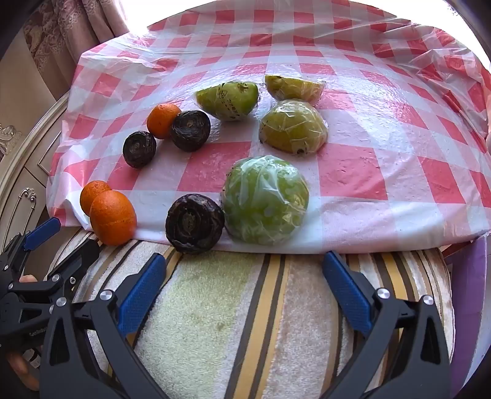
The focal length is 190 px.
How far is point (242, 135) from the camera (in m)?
0.17
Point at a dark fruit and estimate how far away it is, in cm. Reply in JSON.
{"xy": [194, 223], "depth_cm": 10.9}
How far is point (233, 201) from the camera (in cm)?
10.7
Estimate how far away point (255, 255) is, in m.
0.11
